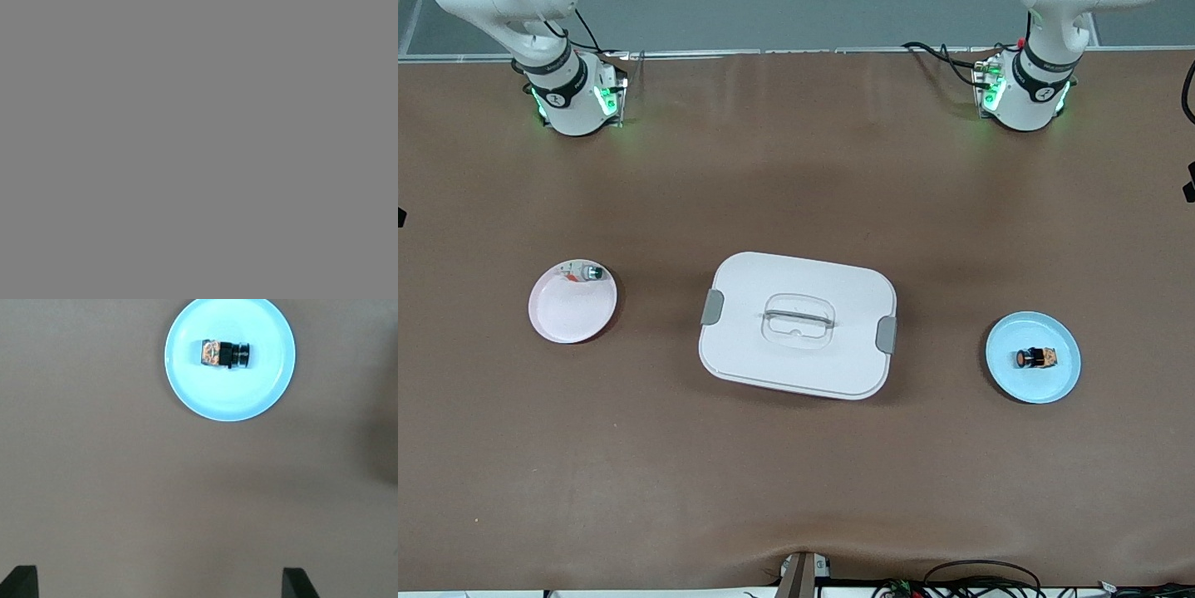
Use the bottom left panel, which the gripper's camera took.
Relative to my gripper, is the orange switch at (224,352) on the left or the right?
right

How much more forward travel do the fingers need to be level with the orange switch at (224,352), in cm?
42.4 cm

